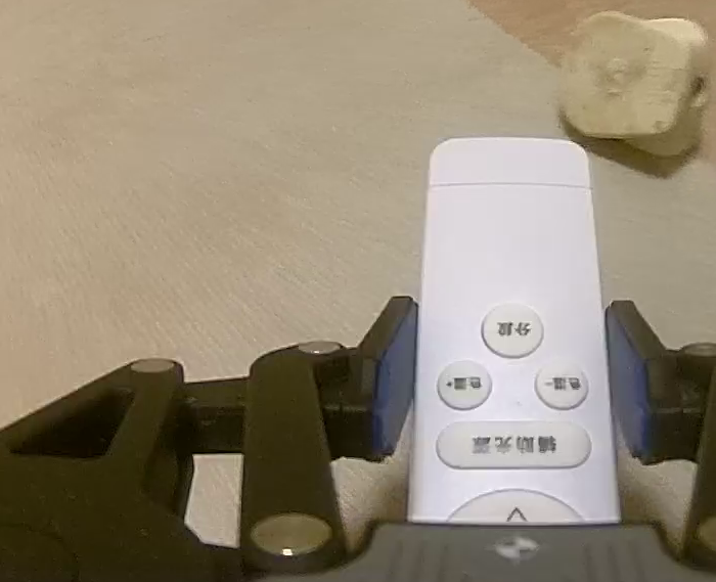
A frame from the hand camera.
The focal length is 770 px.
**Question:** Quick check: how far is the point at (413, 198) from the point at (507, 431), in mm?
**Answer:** I get 128 millimeters.

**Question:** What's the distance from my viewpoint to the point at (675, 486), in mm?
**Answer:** 179 millimeters or so.

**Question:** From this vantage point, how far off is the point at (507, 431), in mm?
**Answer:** Around 134 millimeters.

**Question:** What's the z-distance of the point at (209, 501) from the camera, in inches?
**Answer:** Its depth is about 7.5 inches.

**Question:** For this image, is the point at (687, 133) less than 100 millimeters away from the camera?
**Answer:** no

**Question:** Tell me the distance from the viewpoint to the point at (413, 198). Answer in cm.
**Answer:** I'd say 24.9 centimeters.

